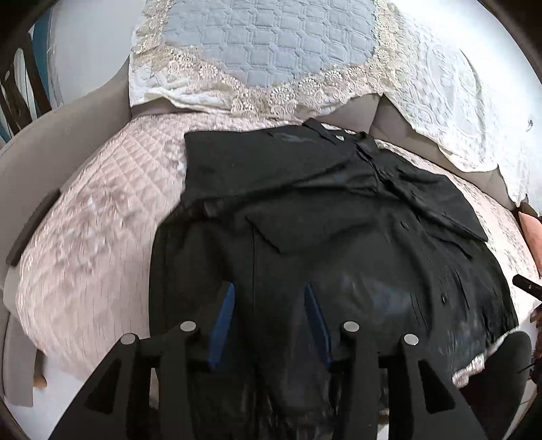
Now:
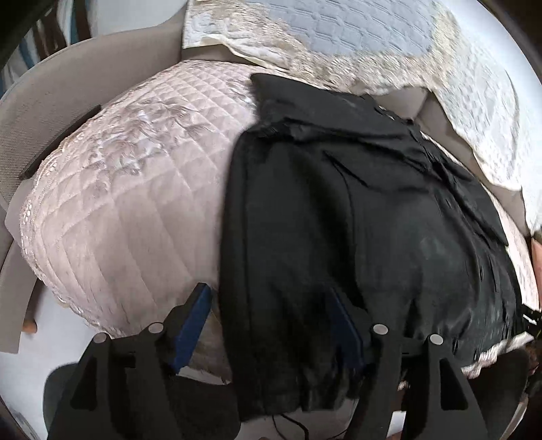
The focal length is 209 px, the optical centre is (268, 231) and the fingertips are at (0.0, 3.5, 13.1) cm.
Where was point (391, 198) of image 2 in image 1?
[316, 255]
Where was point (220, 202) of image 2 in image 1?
[149, 295]
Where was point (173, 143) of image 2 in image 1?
[113, 237]
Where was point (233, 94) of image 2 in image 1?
[167, 163]
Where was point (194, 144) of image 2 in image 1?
[129, 236]
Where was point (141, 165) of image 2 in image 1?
[92, 263]
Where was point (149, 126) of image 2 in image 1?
[96, 218]
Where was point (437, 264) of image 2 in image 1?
[371, 319]
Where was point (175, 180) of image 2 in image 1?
[116, 278]
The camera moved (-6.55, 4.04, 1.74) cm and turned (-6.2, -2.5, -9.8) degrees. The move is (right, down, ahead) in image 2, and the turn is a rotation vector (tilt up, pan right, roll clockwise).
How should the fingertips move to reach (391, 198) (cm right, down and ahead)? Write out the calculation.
In image 1: (316, 255)
Lens distortion: too large to triangulate
Depth ≈ 16.2 cm
Right of the camera ≈ 11.0 cm
Down from the camera ≈ -3.0 cm
From the fingertips = (right, down, depth) − fingertips = (11.0, -3.0, 16.2) − (0.0, 3.5, 13.1) = (11.0, -6.5, 3.1) cm
Between the fingers? no
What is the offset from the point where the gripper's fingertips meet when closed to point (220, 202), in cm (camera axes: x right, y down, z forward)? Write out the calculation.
In image 1: (149, 295)
Lens distortion: too large to triangulate
Depth ≈ 14.0 cm
Right of the camera = (x − centre x) × depth ÷ focal length = (220 − 268) × 14.0 ÷ 209 = -3.2 cm
Down from the camera = (y − centre y) × depth ÷ focal length = (202 − 231) × 14.0 ÷ 209 = -1.9 cm
From the fingertips = (right, down, depth) − fingertips = (-3.2, -1.9, 14.0) − (0.0, 3.5, 13.1) = (-3.2, -5.4, 0.9) cm
Between the fingers? no
